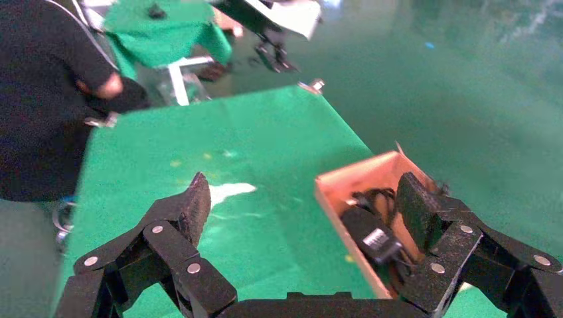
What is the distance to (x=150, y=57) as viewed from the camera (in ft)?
4.999

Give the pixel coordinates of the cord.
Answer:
[372,197]

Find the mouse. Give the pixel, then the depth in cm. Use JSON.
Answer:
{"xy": [373, 236], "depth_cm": 43.5}

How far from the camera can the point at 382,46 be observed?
8.935ft

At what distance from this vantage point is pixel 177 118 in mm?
736

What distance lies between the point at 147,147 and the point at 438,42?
3.017 metres

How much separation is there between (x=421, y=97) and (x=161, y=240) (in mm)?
2302

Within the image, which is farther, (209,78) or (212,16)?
(209,78)

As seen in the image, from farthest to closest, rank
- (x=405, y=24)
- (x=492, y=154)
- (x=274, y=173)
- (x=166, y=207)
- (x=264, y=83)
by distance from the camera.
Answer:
(x=405, y=24), (x=264, y=83), (x=492, y=154), (x=274, y=173), (x=166, y=207)

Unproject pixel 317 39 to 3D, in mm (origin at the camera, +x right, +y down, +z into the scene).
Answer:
(339, -1216, 2853)

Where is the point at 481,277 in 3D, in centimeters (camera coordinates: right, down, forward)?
(6.6, 3.8, 9.5)

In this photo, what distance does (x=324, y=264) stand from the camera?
44.7 cm

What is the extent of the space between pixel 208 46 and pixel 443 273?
176.1 cm

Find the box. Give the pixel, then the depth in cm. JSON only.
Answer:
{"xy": [332, 187], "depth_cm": 53.7}

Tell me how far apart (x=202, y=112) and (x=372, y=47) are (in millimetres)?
2408

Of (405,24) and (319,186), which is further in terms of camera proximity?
(405,24)

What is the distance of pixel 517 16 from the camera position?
3.183 metres

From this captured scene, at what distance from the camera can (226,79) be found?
2.373m

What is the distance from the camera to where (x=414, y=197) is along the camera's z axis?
12.8cm

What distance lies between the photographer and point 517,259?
86 mm
